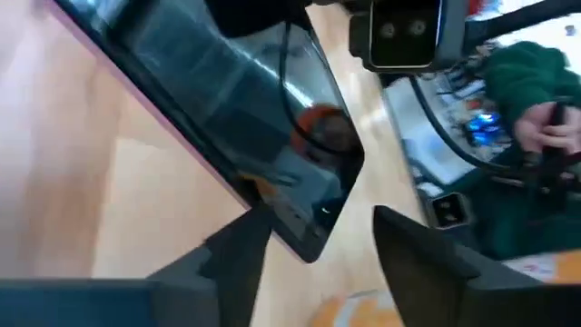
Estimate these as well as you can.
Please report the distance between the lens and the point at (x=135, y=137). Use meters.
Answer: Approx. 0.158 meters
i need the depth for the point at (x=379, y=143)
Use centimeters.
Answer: Approx. 41.6 centimeters
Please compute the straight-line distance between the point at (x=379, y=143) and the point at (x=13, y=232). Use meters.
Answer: Approx. 0.386 meters
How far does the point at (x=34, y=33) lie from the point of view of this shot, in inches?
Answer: Approx. 5.6 inches
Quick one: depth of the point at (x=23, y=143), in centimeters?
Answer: Approx. 12.2 centimeters
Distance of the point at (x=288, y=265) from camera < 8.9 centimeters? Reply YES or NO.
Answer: NO
